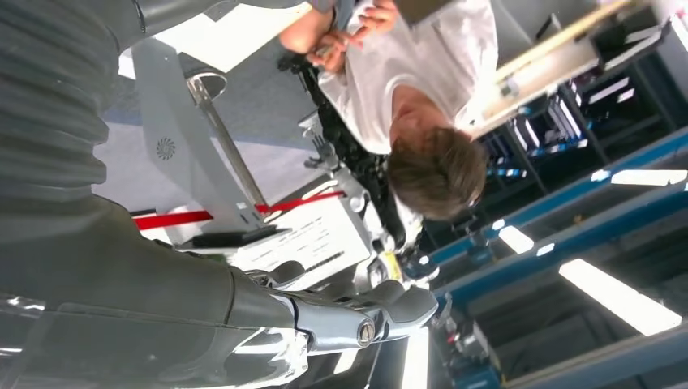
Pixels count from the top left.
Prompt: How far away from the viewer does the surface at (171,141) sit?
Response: 1.402 m

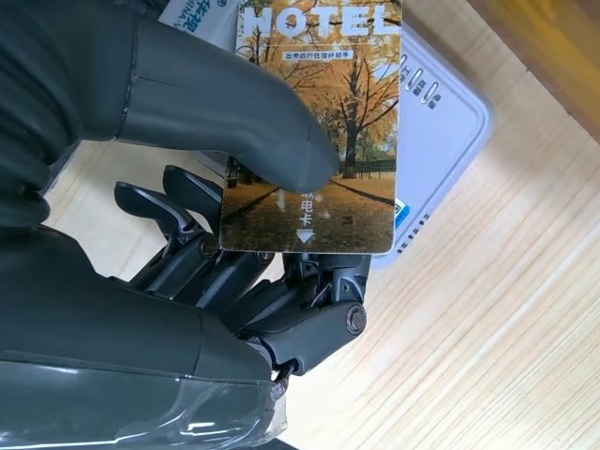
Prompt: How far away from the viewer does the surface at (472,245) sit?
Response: 0.204 m

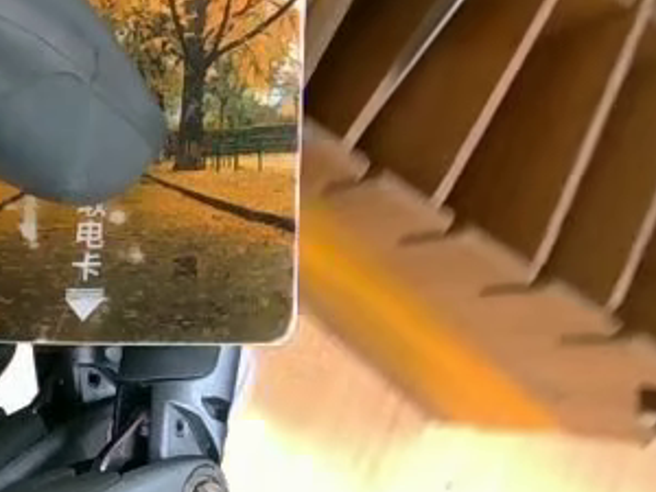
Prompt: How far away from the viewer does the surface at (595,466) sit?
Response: 0.411 m

